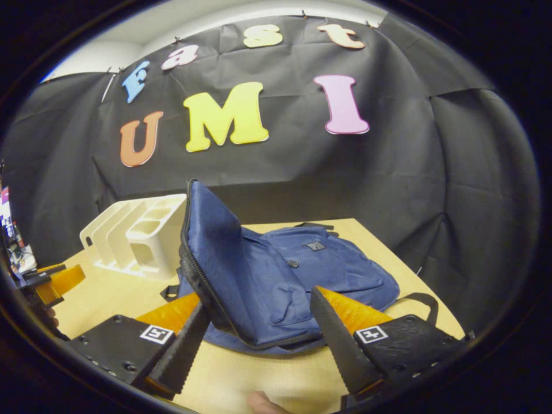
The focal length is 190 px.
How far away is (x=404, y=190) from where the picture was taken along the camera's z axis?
0.587 metres

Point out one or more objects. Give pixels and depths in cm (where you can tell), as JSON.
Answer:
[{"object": "schoolbag", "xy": [298, 270]}, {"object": "bookshelf", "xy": [137, 236], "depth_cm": 33.7}]

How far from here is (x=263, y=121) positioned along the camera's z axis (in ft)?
2.062

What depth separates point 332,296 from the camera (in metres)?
0.119

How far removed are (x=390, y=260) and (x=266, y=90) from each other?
759 millimetres

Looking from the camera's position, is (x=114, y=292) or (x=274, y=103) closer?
(x=114, y=292)

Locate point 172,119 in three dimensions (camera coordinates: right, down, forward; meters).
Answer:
(-0.451, -0.467, 0.681)

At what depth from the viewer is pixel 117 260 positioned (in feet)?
1.180

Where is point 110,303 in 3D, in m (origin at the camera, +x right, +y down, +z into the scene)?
(-0.357, 0.230, 0.230)

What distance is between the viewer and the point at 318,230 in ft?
1.458

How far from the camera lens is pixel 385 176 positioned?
23.91 inches

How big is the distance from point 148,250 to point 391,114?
0.905 m

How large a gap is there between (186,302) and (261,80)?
2.674 feet

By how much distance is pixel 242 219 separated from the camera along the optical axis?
2.422 ft

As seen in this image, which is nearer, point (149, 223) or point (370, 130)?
point (149, 223)

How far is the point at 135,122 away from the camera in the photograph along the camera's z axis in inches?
27.74

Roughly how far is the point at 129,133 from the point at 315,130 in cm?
94.0
